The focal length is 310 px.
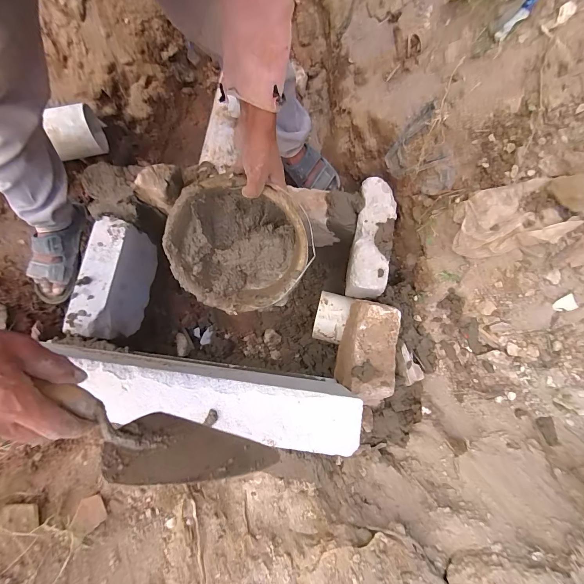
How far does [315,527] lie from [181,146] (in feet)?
3.222

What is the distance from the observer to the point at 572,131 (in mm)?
517

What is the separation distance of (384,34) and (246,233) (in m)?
0.538

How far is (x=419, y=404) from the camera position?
61.0 centimetres

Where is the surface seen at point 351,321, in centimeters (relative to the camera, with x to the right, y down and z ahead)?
(12.0, 6.0, 63.5)

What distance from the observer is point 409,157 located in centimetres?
66.4

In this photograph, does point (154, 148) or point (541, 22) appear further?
point (154, 148)

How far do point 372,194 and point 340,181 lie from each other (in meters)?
0.253

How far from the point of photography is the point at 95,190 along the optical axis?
28.45 inches

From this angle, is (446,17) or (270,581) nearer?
(270,581)

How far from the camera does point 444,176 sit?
62.4cm

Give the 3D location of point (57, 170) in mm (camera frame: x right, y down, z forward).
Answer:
(-515, -267, 690)

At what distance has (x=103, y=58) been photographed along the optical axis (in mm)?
777

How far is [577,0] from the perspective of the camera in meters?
0.487

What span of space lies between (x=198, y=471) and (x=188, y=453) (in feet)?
0.086

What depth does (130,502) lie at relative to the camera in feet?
1.707

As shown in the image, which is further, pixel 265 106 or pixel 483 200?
pixel 483 200

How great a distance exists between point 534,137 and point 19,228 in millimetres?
1194

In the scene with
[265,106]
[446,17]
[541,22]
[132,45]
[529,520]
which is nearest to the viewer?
[265,106]

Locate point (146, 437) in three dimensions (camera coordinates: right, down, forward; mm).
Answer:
(-142, 142, 307)

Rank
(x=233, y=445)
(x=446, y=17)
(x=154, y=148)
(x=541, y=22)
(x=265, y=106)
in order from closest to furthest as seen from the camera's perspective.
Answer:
(x=233, y=445), (x=265, y=106), (x=541, y=22), (x=446, y=17), (x=154, y=148)

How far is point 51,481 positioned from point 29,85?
65.1 centimetres

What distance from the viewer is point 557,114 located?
1.700 ft
